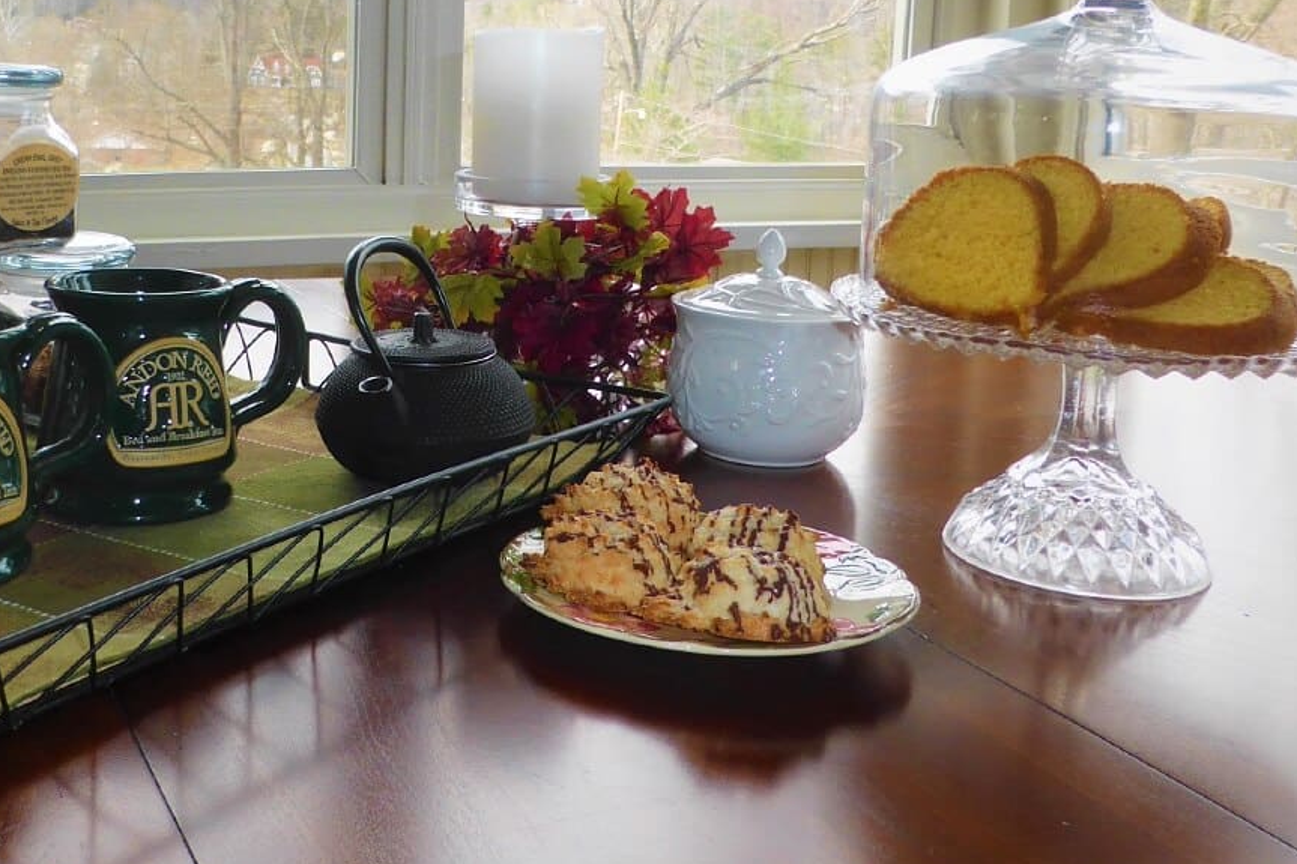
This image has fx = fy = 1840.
* **sensor-to-floral dessert plate @ <848, 592> distance:** 855 mm
* **the glass cake stand @ <1082, 460> camera range:** 968 mm
* **estimated 3D distance, the floral dessert plate @ <848, 592> to pixel <206, 642>:** 298 mm
* **the flower arrangement @ <570, 286> to the glass cake stand @ <1082, 460> straight line:** 336 mm
* **pixel <169, 481> depth:** 910 mm
* **depth reading for the flower arrangement @ <570, 286>:** 1175 mm
* **pixel <532, 96> depth:** 1303 mm
